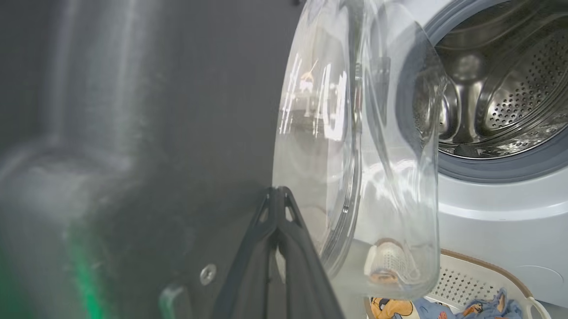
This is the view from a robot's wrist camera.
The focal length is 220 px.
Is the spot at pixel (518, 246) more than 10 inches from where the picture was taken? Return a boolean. True
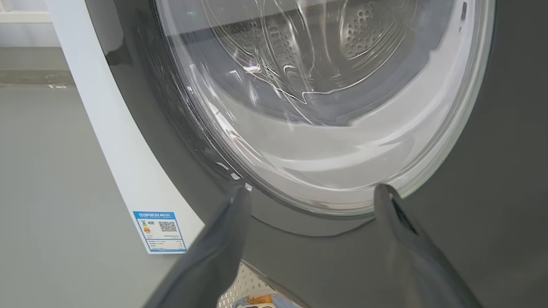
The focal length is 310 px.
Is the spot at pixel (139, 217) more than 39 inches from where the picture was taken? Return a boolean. False
